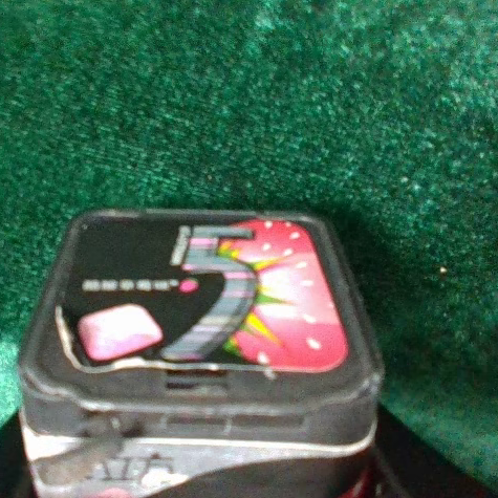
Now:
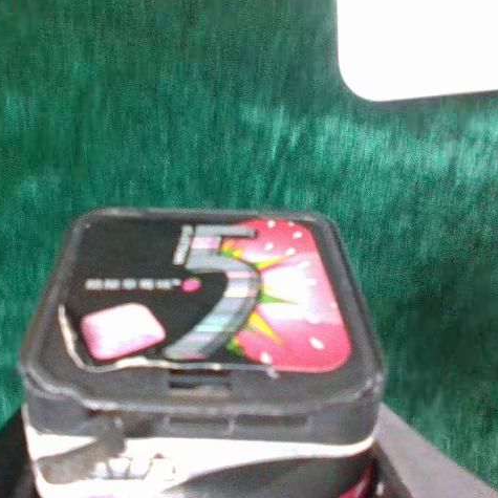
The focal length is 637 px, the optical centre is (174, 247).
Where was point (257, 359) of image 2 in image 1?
moved
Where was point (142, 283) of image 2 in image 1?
moved
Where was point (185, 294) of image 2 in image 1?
moved
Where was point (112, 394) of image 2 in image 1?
moved
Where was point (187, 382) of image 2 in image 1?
moved
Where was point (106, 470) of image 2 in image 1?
moved
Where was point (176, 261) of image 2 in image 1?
moved
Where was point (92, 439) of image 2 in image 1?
moved
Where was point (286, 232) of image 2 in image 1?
moved
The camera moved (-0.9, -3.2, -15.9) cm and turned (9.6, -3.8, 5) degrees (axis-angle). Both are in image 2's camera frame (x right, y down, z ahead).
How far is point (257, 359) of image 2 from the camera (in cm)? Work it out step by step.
Match in image 1: it moved, so can't triangulate
Depth by eye ≈ 7.2 cm
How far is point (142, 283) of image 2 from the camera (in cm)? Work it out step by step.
Match in image 1: it moved, so can't triangulate
Depth by eye ≈ 8.2 cm
